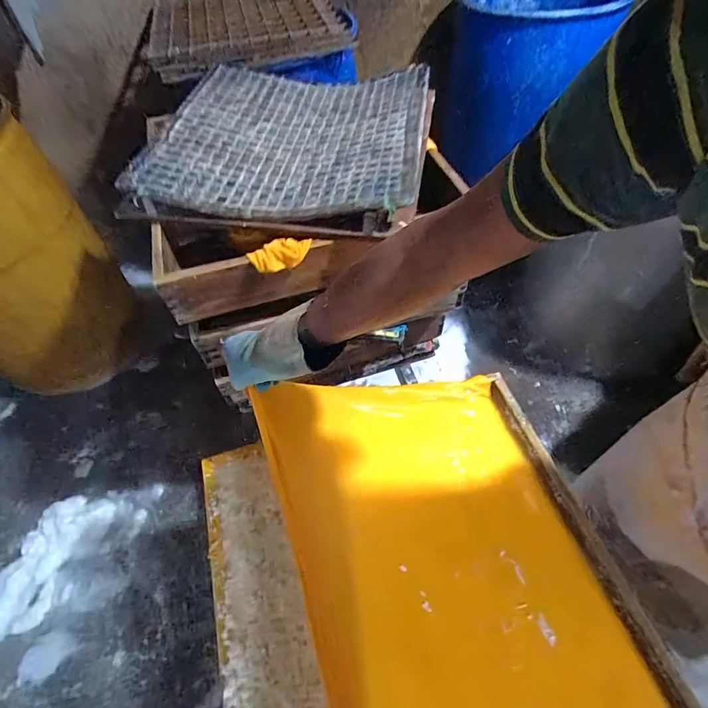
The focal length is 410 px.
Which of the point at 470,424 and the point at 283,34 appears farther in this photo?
the point at 283,34

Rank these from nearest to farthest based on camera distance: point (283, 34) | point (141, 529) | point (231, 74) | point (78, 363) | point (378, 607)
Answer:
point (378, 607), point (231, 74), point (283, 34), point (141, 529), point (78, 363)

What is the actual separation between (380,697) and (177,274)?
0.632m

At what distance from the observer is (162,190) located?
2.194 ft

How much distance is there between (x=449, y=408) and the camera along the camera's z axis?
730 millimetres

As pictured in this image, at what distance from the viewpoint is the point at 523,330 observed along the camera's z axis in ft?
5.254

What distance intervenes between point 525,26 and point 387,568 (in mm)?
1579

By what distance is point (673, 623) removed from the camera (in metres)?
0.627

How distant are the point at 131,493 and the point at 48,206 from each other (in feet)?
3.055

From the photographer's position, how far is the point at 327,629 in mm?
527

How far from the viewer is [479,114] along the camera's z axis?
1367 mm

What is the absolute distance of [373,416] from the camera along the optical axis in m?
0.707

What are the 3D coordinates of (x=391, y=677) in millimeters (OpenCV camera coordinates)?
(46, 400, 506)

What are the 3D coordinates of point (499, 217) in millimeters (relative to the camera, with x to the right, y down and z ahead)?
(132, -125, 373)

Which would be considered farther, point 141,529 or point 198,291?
point 141,529

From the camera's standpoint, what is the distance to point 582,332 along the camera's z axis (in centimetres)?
156.5

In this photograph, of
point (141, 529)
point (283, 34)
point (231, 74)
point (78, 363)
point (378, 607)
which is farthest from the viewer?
point (78, 363)

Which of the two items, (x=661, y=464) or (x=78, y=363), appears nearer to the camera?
(x=661, y=464)

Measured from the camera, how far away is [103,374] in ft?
5.107

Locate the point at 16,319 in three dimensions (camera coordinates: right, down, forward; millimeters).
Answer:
(-1054, -107, 1280)

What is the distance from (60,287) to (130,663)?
1092mm

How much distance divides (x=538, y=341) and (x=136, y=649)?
5.350 feet

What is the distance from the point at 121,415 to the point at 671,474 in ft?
5.310
